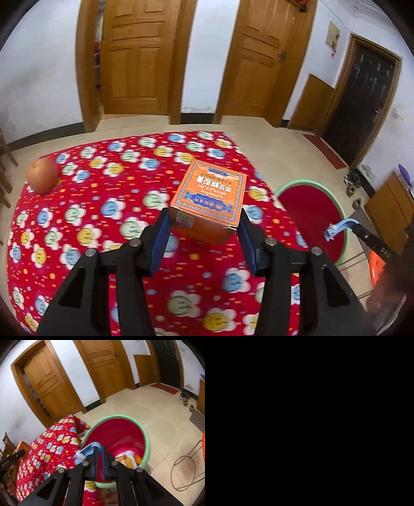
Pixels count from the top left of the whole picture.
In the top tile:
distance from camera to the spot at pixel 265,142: 1.573m
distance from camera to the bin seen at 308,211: 0.391m
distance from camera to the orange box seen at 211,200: 0.101m
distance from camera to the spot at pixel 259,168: 1.237m
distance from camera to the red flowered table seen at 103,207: 0.208m
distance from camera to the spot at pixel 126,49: 1.040m
